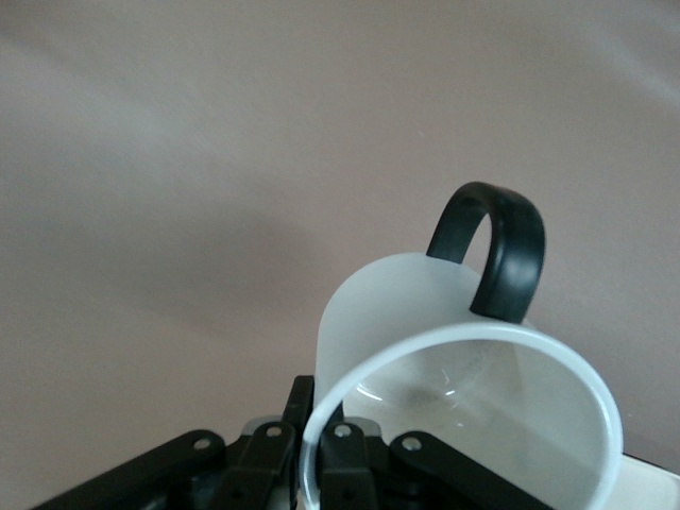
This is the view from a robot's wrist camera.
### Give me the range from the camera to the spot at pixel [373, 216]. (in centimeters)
About 36.8 centimeters.

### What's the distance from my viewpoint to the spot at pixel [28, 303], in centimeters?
About 35.9 centimeters.

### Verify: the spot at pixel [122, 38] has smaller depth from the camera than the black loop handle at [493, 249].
No.

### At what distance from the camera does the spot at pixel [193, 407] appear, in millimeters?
About 375 millimeters.

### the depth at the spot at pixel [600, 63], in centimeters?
About 36.6 centimeters.

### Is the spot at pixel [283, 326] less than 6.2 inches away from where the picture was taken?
No.

